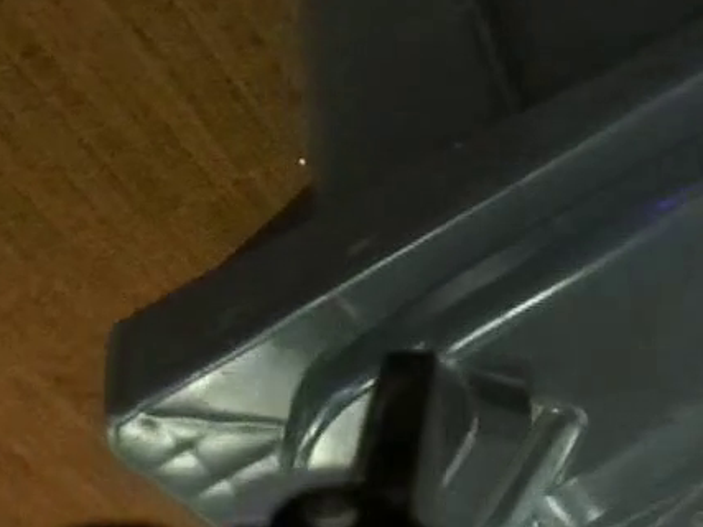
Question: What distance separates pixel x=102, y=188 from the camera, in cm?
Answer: 187.0 centimeters

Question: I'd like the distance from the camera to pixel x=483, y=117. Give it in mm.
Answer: 510 millimeters

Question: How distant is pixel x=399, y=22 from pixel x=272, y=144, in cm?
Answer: 120.8 centimeters

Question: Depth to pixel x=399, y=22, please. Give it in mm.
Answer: 633 millimeters

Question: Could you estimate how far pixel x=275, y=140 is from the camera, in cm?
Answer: 182.8 centimeters

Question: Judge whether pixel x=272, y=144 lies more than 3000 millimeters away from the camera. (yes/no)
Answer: No

